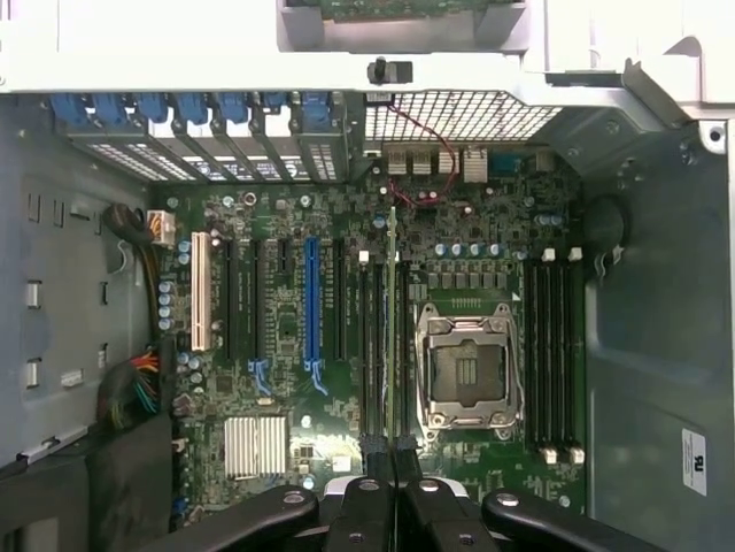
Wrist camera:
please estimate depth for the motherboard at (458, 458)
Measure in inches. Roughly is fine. 13 in.
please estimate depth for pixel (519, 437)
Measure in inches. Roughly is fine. 14 in.
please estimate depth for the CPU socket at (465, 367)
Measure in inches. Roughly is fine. 13 in.
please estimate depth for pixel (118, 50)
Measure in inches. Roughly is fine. 14 in.
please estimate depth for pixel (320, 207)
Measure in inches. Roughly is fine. 14 in.
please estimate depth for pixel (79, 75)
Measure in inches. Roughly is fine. 8 in.
